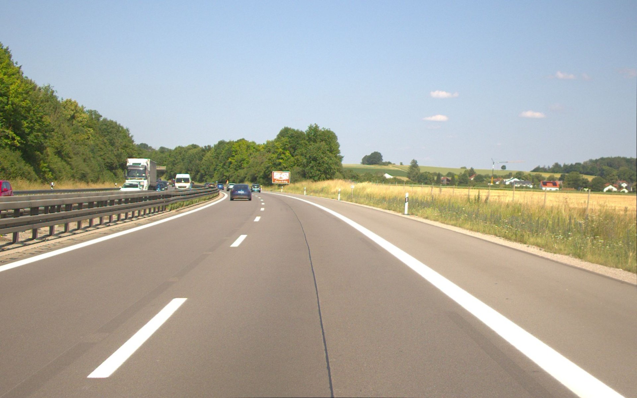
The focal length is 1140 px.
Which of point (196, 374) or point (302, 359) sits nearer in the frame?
point (196, 374)

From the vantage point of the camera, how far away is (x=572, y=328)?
38.4 feet

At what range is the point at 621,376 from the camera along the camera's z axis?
883cm

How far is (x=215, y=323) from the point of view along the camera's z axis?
39.5 feet

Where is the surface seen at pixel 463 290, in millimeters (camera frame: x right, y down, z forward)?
(2015, 1297, 15596)

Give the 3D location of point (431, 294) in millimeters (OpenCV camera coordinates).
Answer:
(1524, 1313, 15058)

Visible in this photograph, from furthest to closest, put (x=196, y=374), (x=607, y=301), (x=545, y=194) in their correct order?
1. (x=545, y=194)
2. (x=607, y=301)
3. (x=196, y=374)

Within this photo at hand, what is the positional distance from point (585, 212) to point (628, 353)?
78.3 feet

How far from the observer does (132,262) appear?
20844mm

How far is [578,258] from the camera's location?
2248 cm

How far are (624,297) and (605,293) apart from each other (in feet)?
2.05

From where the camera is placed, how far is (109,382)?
8.52 metres

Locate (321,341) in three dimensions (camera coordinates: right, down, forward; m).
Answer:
(0.05, 1.37, 10.71)

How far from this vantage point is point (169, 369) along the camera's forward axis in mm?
9092

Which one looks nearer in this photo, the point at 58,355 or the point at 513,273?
the point at 58,355

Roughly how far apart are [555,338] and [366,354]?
2.10m

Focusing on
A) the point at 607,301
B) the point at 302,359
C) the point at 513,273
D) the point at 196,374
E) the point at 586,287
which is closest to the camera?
the point at 196,374

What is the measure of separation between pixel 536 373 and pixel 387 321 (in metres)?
3.34

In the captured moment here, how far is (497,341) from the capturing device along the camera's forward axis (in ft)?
35.3

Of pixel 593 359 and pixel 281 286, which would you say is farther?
pixel 281 286

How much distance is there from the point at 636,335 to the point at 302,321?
3.44 metres

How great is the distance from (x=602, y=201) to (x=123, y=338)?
2604 cm

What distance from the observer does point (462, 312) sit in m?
13.1
